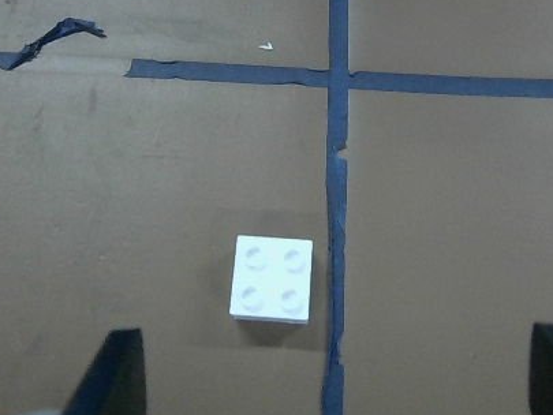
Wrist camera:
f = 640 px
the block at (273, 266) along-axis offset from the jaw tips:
3.7 inches
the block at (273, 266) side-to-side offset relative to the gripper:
left 0.7 inches
